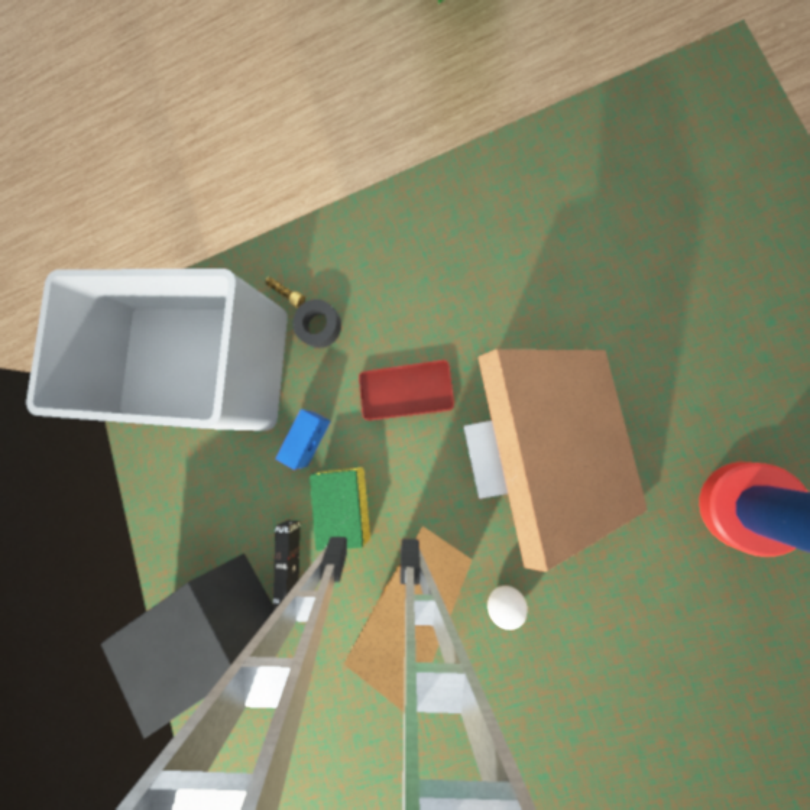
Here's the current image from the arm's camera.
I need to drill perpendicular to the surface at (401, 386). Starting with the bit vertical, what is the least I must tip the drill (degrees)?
0
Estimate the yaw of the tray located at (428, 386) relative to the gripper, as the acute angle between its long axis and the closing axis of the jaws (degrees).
8
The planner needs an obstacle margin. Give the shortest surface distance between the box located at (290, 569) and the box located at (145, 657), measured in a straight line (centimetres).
0.9
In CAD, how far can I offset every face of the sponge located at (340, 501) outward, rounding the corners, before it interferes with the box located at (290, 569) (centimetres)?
3.2
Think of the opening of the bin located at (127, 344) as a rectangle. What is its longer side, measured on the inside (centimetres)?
22.1
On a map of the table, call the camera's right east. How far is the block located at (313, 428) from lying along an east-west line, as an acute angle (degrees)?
63
